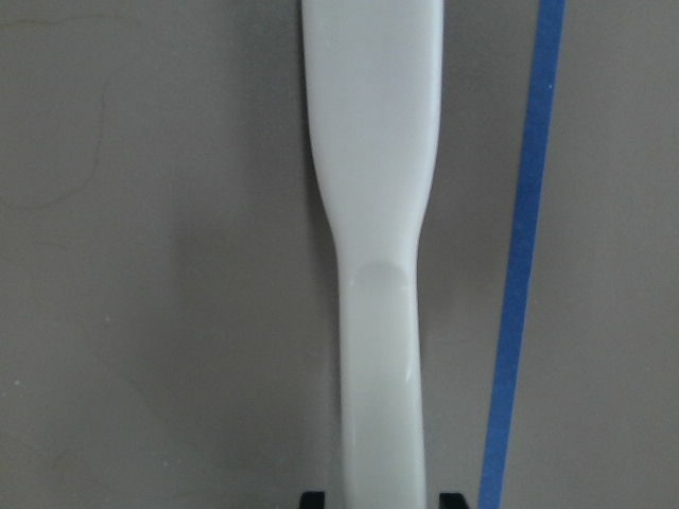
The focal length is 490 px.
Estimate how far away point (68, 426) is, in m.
0.208
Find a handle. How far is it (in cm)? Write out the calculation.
Pixel: (383, 442)
Edges: (340, 387), (420, 384)
Size in the image = √((420 − 340)² + (387 − 384)²) = 80 px
True size ≈ 2.9 cm
Depth = focal length × true size / size in the image = 490 × 2.9 / 80 = 17.8 cm
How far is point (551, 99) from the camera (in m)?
0.190
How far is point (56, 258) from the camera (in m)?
0.196
